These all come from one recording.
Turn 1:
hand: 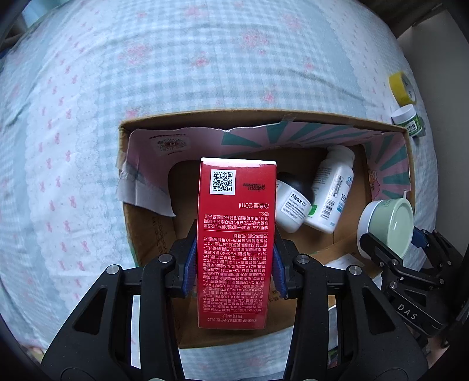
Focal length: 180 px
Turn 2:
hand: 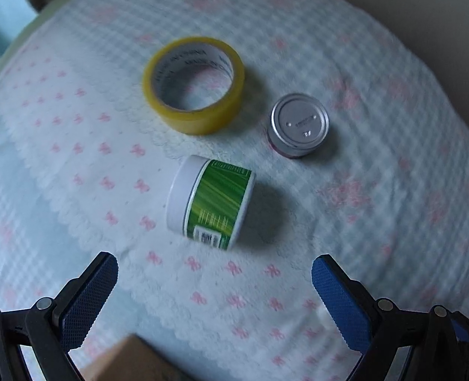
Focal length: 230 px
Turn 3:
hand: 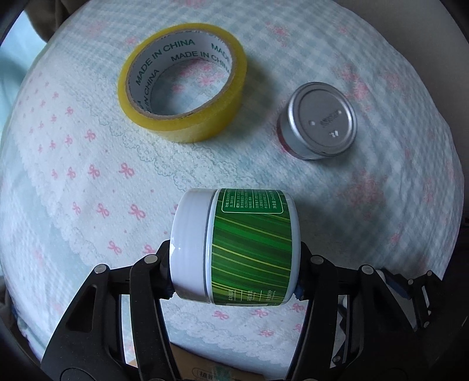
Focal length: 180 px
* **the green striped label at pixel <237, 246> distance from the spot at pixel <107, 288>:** 61 millimeters
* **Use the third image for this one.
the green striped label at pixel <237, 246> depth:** 65 millimeters
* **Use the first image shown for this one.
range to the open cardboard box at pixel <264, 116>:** 107 millimeters
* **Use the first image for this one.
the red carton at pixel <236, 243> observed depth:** 85 millimeters
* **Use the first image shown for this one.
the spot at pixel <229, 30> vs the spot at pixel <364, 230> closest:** the spot at pixel <364, 230>
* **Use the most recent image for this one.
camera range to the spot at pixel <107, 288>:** 52 millimeters
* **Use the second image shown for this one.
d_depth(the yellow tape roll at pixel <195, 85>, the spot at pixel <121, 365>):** 73 millimeters
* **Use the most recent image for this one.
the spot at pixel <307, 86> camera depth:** 101 millimeters
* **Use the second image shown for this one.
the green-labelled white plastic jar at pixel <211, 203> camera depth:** 153 millimeters
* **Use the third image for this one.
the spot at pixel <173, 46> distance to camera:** 108 millimeters
